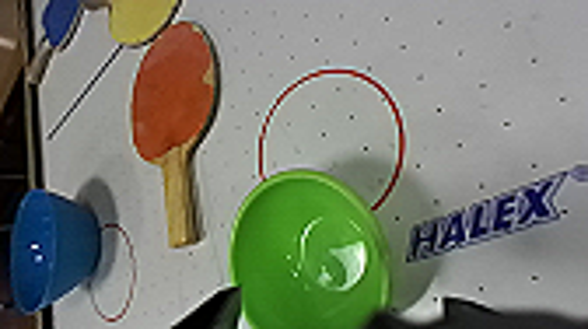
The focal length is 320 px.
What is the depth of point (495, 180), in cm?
17.4
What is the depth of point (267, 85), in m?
0.28
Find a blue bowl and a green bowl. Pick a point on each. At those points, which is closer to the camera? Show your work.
Blue bowl: pixel (57, 232), depth ≈ 37.5 cm
Green bowl: pixel (309, 257), depth ≈ 23.1 cm
Comparison: 23.1 < 37.5
Answer: green bowl
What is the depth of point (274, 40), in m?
0.28
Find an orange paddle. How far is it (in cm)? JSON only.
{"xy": [176, 82], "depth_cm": 35.7}
